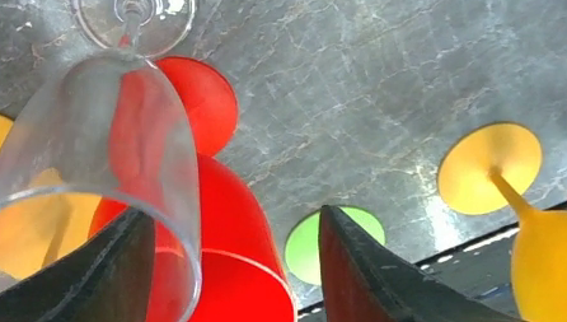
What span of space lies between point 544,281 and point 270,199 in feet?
0.563

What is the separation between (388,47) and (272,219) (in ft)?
0.464

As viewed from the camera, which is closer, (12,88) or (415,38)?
(12,88)

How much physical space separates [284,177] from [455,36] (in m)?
0.139

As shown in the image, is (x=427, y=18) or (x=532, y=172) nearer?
(x=427, y=18)

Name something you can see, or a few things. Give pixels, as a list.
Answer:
- clear wine glass [79, 161]

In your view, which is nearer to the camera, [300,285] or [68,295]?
[68,295]

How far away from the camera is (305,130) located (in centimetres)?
35.4

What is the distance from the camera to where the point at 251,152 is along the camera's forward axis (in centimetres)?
35.5

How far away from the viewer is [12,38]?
0.945 ft

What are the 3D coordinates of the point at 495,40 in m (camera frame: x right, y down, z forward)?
(0.128, -0.074, 0.342)

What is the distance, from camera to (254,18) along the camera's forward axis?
1.009 ft

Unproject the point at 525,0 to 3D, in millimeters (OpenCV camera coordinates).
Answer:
(142, -95, 331)

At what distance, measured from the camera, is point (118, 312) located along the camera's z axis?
0.103 metres

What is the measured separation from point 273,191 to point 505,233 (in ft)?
0.625

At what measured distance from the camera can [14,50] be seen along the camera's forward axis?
29.2cm

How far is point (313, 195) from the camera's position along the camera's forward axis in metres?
0.383

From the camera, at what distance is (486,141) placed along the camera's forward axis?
0.381m
